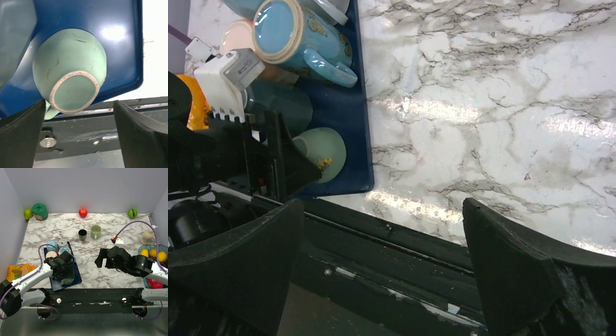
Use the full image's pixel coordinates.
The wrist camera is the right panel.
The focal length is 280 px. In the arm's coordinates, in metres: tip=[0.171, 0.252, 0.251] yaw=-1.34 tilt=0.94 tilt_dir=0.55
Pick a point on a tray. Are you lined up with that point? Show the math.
Tray: at (346, 140)
Spot straight below the gripper: (461, 184)
Error right in the image ≈ -0.174 m
Error up in the image ≈ 0.068 m
Image right, in the arm's axes = (cos(yaw), sin(yaw)) = (cos(-1.34), sin(-1.34)) = (0.229, -0.973)
Image up, in the arm's axes = (-sin(yaw), cos(yaw)) = (0.973, 0.229)
Move = error right · image right + error up · image up = -0.174 · (0.229, -0.973) + 0.068 · (0.973, 0.229) = (0.026, 0.185) m
Goal = tip + move = (0.171, 0.252) + (0.026, 0.185) = (0.197, 0.437) m
Distance to move = √(0.026² + 0.185²) = 0.187 m
Lined up (within 0.02 m)? 0.187 ≥ 0.02, so no
